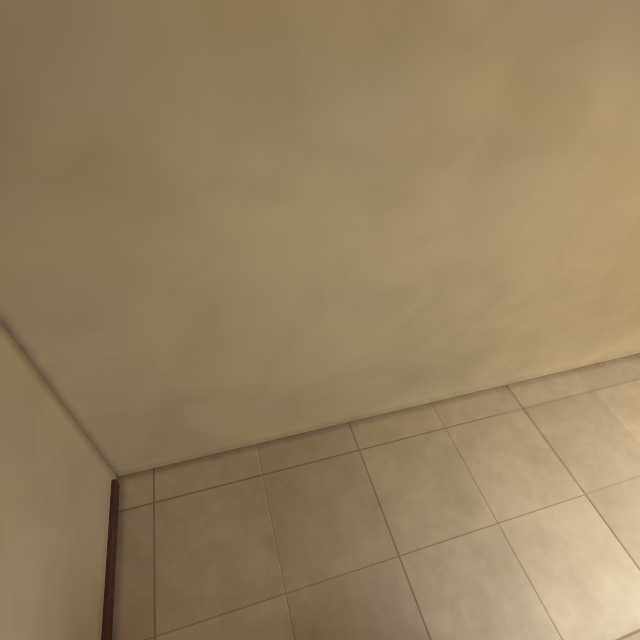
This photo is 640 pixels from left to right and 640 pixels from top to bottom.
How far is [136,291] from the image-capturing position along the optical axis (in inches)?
56.00

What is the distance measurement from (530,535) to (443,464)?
555mm

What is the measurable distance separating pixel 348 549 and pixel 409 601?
0.362m

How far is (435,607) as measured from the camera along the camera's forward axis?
1.926 meters

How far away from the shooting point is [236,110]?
1.097 metres

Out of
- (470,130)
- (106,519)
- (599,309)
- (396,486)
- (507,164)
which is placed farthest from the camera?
(599,309)

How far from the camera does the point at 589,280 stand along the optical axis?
7.253 ft

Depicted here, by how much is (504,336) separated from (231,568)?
77.00 inches

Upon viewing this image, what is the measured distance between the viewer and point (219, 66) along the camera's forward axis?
1.014 m

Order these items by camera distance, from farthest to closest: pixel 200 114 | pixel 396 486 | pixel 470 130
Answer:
pixel 396 486 → pixel 470 130 → pixel 200 114

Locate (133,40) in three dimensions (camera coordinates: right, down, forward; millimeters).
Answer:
(-434, -650, 930)

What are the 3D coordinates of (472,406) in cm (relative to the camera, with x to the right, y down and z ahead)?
(104.2, 59.1, 273.2)

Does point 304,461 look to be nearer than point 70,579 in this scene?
No

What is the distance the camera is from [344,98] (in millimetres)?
1155

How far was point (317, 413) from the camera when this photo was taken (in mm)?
2403

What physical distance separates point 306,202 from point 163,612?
6.387 feet

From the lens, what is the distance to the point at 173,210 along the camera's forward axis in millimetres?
1249

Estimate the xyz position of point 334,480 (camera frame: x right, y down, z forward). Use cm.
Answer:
(8.4, 93.4, 232.6)

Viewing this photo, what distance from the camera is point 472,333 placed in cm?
225.8

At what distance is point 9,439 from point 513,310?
2309mm

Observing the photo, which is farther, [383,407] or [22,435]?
[383,407]

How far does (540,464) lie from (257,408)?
177.3 cm

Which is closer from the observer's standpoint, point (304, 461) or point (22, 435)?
point (22, 435)
